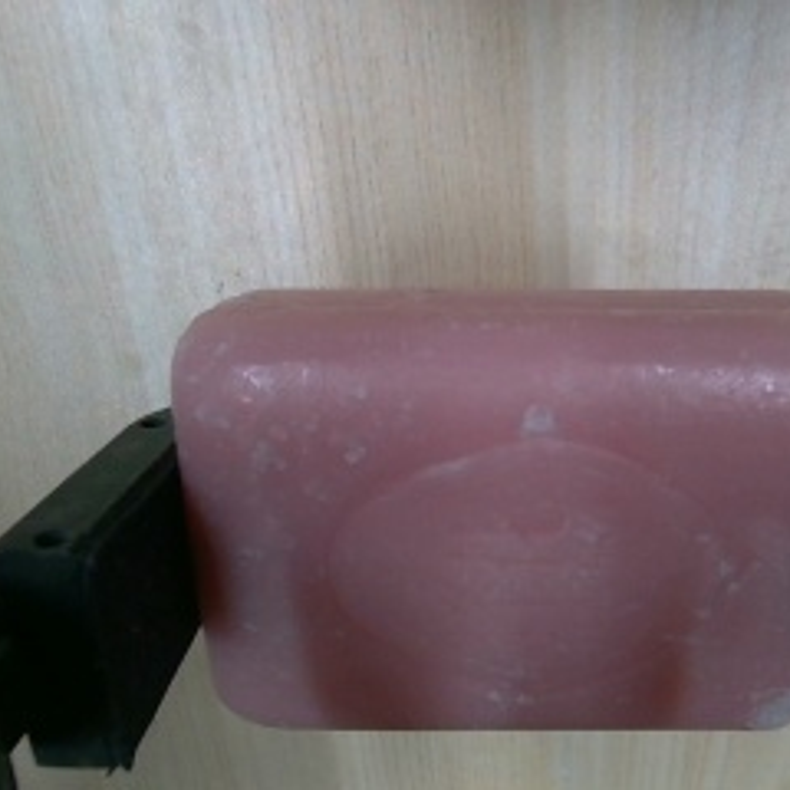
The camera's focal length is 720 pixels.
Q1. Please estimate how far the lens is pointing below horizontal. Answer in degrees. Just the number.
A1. 69

